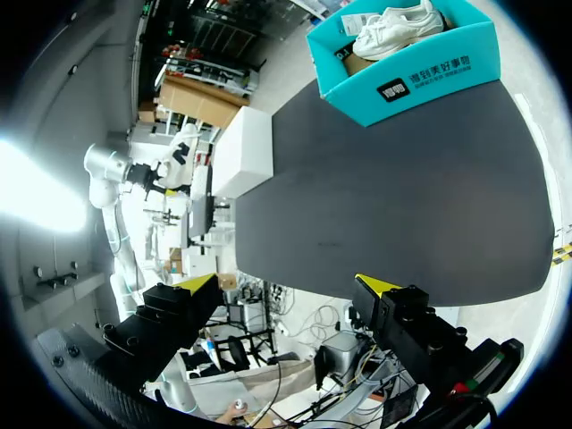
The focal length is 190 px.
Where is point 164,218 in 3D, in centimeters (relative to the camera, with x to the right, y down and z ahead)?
(-118.4, 7.3, 155.3)

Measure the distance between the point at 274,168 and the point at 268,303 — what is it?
1.801 m

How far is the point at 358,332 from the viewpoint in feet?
3.155

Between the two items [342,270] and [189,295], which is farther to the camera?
[342,270]

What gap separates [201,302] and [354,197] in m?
0.408

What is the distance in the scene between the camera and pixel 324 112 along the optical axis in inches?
20.47

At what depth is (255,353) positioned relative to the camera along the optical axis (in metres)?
1.967

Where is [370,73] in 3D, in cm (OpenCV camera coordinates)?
(14.0, -23.1, 23.5)

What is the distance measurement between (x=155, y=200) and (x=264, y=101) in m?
3.256

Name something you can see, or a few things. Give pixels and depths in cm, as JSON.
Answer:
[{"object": "teal shoebox", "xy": [420, 80], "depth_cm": 21.7}]

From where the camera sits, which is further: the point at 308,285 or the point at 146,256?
the point at 146,256

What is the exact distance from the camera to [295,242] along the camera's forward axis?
592 mm

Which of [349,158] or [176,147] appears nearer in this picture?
[349,158]

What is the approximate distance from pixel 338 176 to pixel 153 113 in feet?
16.483

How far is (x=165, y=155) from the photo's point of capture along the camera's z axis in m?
0.549

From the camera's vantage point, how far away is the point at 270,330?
189.6 cm

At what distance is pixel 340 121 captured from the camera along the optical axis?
471 millimetres

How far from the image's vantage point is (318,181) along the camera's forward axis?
20.82 inches
